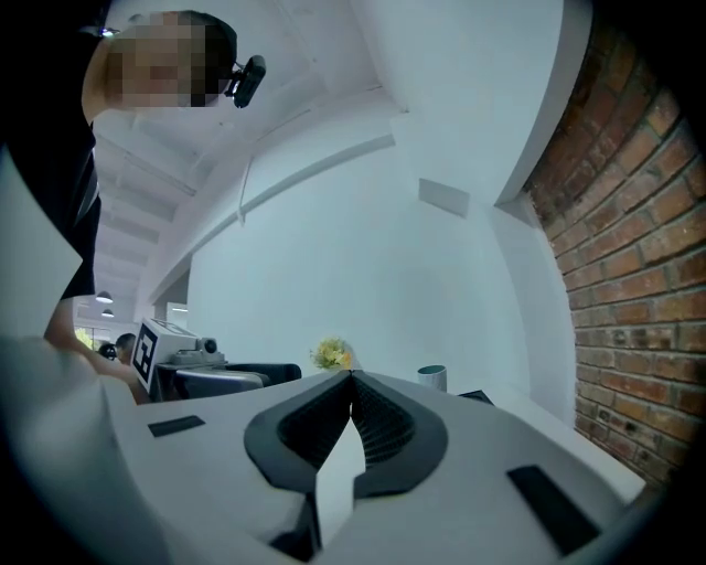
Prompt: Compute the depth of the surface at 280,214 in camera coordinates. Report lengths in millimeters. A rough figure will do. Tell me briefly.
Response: Estimated at 1021mm.

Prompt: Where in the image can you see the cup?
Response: 431,377

